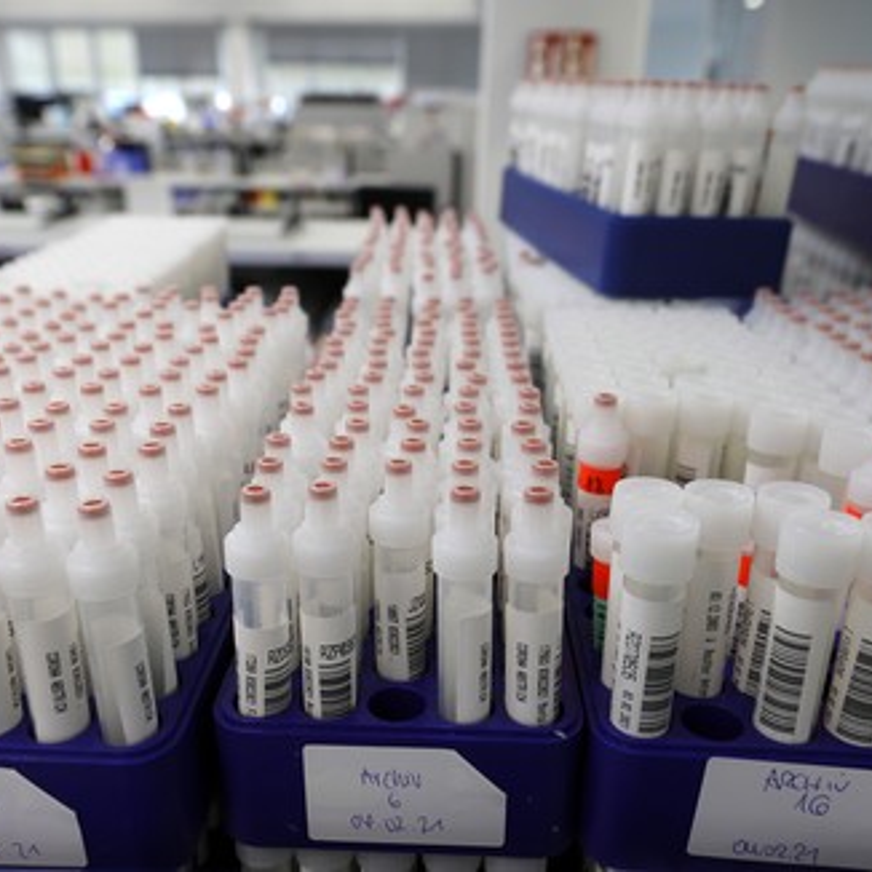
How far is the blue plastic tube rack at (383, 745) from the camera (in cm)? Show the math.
Endpoints: (215, 727), (582, 741)
Physical span ~ 10.2 cm
Span in pixels = sqrt((582 - 215)**2 + (741 - 727)**2) = 367 px
Focal length ~ 790 px
Depth = focal length * physical span / span in pixels = 790 * 10.2 / 367 = 22.0 cm
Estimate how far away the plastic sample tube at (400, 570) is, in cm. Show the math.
Endpoints: (400, 457), (400, 683)
Physical span ~ 6.4 cm
Span in pixels = 683 - 457 = 226 px
Depth = focal length * physical span / span in pixels = 790 * 6.4 / 226 = 22.4 cm
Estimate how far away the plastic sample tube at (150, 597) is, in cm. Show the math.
Endpoints: (117, 469), (176, 689)
Physical span ~ 6.6 cm
Span in pixels = sqrt((176 - 117)**2 + (689 - 469)**2) = 228 px
Depth = focal length * physical span / span in pixels = 790 * 6.6 / 228 = 22.9 cm
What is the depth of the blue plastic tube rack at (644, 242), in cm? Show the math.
Endpoints: (501, 219), (782, 274)
Physical span ~ 16.8 cm
Span in pixels = sqrt((782 - 501)**2 + (274 - 219)**2) = 286 px
Depth = focal length * physical span / span in pixels = 790 * 16.8 / 286 = 46.4 cm
